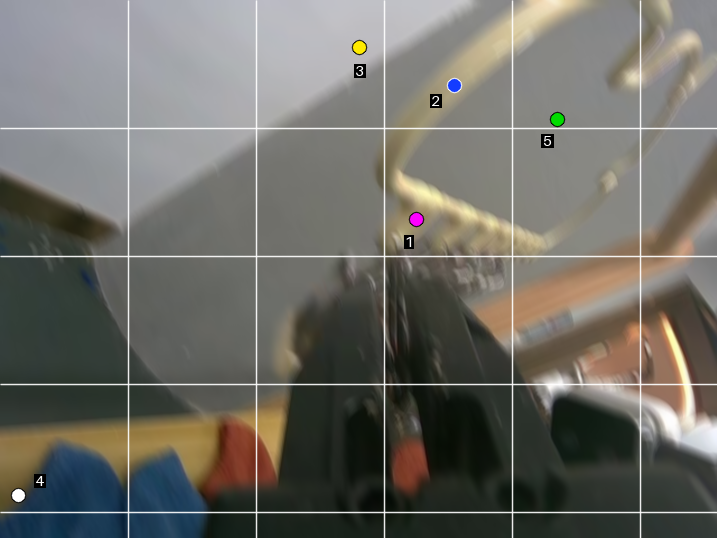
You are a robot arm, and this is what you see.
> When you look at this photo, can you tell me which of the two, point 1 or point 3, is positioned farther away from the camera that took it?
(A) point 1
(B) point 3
B
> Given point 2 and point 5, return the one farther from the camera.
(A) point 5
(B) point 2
A
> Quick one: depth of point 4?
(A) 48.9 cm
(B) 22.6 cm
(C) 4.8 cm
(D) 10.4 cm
B
